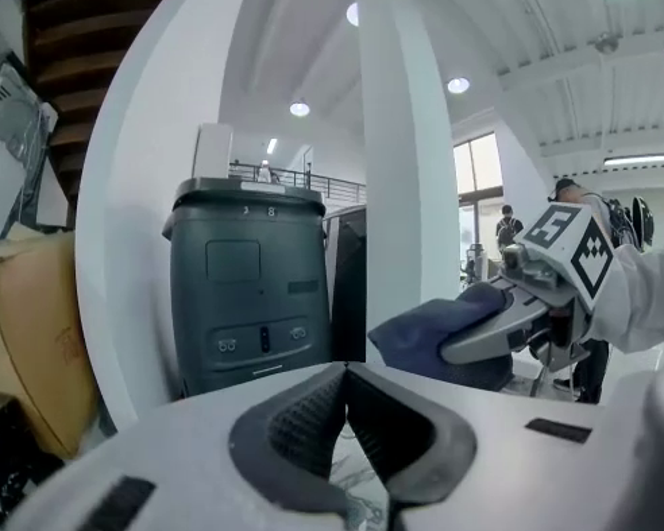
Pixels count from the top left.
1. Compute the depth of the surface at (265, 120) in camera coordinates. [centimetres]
433.9 cm.
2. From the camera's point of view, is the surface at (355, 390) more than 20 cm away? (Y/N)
N.
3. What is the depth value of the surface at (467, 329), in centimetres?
15.7 cm.
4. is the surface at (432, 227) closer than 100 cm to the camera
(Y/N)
Y.
